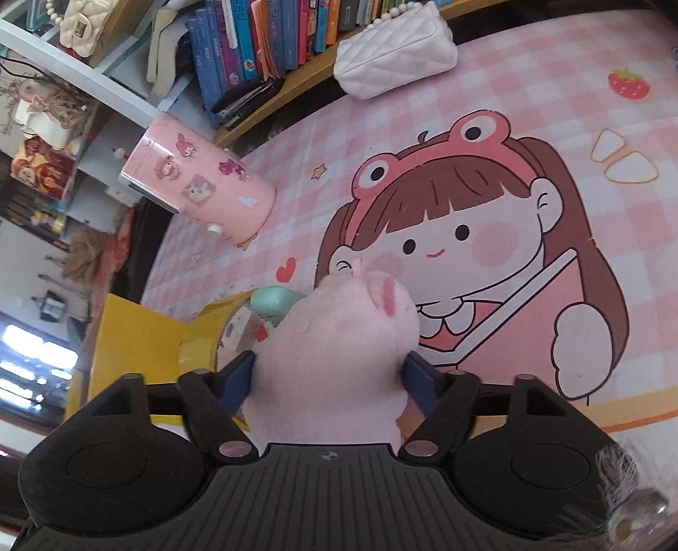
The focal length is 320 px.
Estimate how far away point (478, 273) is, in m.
0.160
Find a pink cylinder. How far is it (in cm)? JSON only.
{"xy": [175, 167], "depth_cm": 25.6}
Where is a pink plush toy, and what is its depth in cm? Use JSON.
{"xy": [326, 375], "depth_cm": 11.2}
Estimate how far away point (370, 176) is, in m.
0.250
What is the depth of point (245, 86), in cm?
41.5
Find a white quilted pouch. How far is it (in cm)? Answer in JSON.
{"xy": [410, 46], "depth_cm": 21.2}
